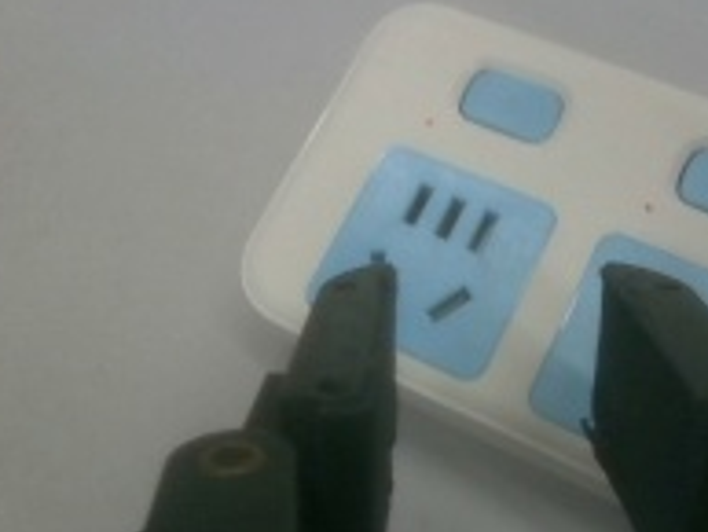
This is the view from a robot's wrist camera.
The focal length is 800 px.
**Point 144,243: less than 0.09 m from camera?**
No.

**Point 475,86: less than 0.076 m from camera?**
No.

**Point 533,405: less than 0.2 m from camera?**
Yes.

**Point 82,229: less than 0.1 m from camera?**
No.

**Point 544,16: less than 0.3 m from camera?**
Yes.

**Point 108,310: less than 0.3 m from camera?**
Yes.

